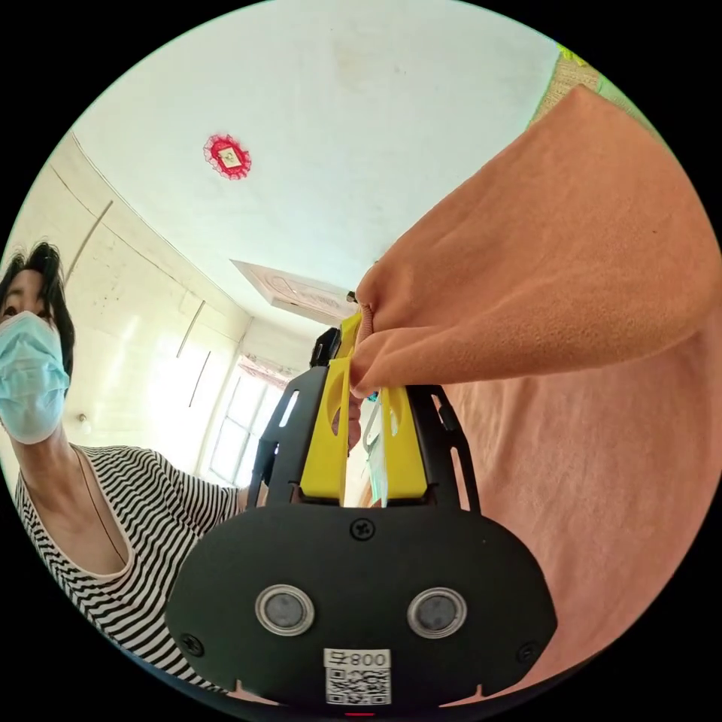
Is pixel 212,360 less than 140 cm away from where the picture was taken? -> Nope.
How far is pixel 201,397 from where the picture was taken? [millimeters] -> 3045 mm.
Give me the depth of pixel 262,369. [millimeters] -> 3571 mm.
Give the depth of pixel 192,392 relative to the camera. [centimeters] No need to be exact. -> 281 cm.
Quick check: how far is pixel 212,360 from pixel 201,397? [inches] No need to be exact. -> 27 in.
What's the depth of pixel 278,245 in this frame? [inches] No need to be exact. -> 50 in.
